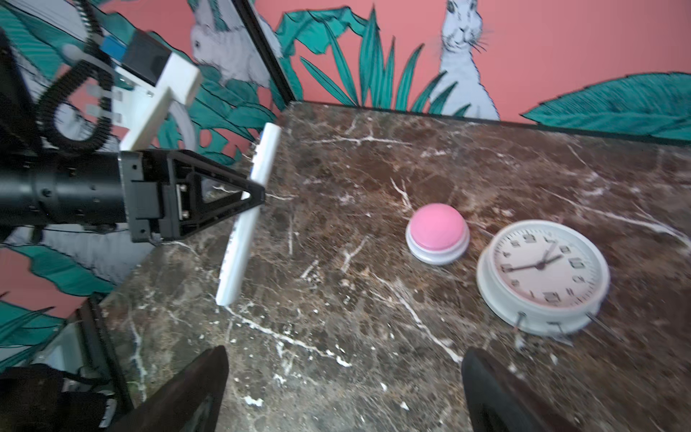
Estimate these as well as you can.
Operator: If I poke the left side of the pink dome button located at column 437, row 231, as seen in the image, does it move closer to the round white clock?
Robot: yes
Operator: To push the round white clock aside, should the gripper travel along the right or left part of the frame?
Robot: right
